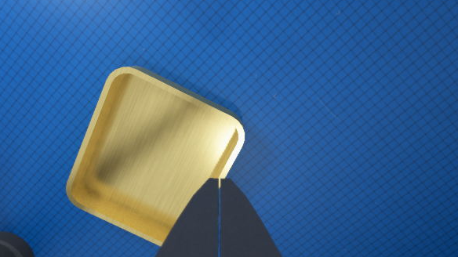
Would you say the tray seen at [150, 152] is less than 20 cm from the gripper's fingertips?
nope
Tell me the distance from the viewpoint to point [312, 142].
Point [312, 142] sits about 32.9 cm away.
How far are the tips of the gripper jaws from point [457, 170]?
Roughly 37.5 cm.
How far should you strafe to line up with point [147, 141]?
9.8 cm to the left, approximately.
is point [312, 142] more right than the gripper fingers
yep
